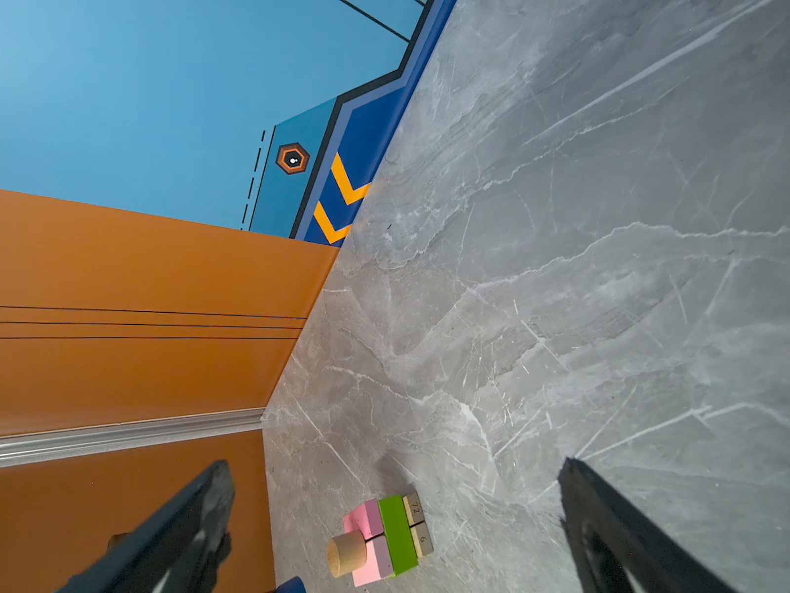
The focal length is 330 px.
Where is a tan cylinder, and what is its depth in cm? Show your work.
Position in the image: (345, 546)
Endpoints: (328, 559), (366, 547)
Apparent size = √((366 - 328)² + (559 - 547)²) = 40 px
Physical size ≈ 3.7 cm
Distance from the camera = focal length · physical size / apparent size = 330 · 3.7 / 40 = 30.5 cm
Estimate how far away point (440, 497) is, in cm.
33.0
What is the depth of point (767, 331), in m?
0.159
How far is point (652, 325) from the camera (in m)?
0.197
